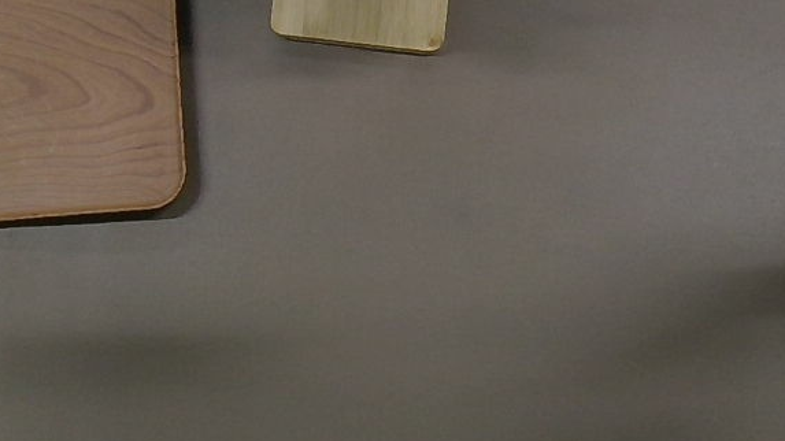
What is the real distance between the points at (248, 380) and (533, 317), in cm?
26.3
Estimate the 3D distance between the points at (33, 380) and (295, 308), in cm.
24.2
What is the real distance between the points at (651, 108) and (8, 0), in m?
0.60
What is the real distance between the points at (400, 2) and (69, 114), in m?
0.32
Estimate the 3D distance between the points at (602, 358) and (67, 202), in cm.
50.2
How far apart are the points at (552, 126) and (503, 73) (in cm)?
6.8
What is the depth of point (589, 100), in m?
0.87
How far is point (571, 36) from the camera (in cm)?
87.7
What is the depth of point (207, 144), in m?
0.86
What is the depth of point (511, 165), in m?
0.86
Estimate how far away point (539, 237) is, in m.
0.85
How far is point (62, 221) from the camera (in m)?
0.85
